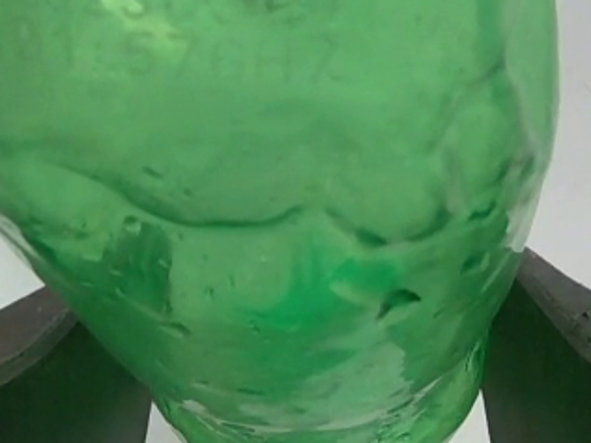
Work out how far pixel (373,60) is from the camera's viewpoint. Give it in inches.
I'd say 2.5 inches.
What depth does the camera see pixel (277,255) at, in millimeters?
That's 70 millimeters.
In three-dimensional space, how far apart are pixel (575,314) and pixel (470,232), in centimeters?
Somewhere around 2.5 centimeters.
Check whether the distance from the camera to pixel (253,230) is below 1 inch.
no
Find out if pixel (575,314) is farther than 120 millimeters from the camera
no
